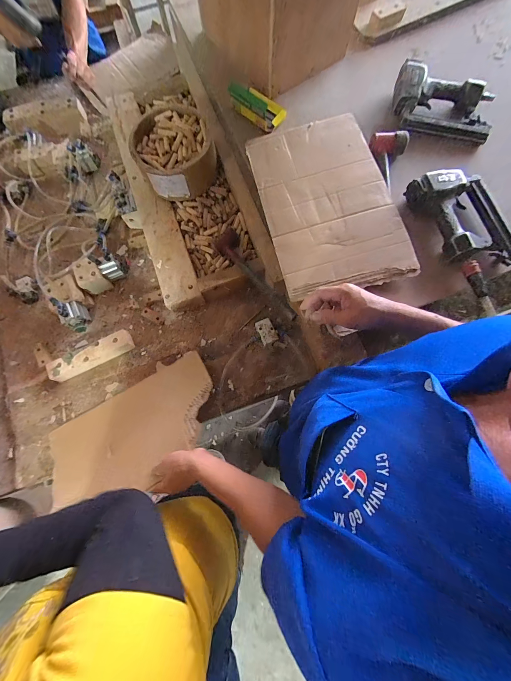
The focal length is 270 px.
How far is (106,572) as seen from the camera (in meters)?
0.383

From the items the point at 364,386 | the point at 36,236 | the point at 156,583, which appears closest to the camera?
the point at 364,386

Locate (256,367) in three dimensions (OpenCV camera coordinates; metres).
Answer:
(0.002, 0.075, 0.744)

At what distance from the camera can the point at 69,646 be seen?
0.219 metres

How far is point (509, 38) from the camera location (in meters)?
0.719

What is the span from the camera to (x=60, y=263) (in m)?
0.811

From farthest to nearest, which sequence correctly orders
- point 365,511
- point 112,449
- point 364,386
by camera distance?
point 112,449
point 364,386
point 365,511

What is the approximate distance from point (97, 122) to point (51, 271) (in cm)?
62.2

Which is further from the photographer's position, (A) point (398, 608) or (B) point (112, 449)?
(B) point (112, 449)

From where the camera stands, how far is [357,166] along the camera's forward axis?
0.614 meters

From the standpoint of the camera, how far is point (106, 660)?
21.2 centimetres

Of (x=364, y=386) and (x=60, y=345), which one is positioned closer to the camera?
(x=364, y=386)

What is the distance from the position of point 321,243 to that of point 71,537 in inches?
26.72

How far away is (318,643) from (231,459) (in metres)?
1.293

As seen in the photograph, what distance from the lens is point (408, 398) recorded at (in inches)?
9.47

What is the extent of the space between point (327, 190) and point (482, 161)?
437 mm

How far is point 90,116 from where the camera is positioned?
0.988 metres

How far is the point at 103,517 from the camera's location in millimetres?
415

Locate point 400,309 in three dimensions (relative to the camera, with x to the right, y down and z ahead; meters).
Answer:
(0.242, -0.051, 0.449)

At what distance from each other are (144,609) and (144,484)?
1.144 feet

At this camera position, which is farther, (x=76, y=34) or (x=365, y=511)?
(x=76, y=34)

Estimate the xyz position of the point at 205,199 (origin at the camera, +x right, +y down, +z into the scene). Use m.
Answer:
(-0.145, -0.410, 0.785)

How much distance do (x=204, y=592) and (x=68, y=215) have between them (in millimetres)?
1051
